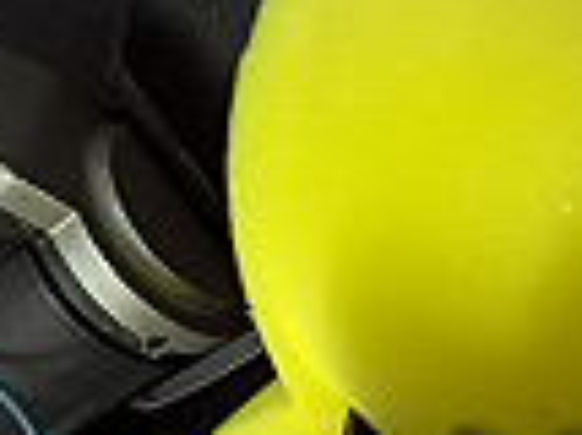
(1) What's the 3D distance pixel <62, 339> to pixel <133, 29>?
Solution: Just about 15.5 cm.
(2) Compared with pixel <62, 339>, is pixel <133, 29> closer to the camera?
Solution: no
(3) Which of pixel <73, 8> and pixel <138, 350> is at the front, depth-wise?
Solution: Pixel <138, 350> is nearer the lens.
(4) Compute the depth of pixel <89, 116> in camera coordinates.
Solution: Estimated at 22.2 cm.
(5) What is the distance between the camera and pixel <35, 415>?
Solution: That's 22.6 cm.
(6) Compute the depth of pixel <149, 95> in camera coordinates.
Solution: Approximately 23.0 cm.
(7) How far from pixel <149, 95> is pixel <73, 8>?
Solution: About 11.3 cm, straight-line.
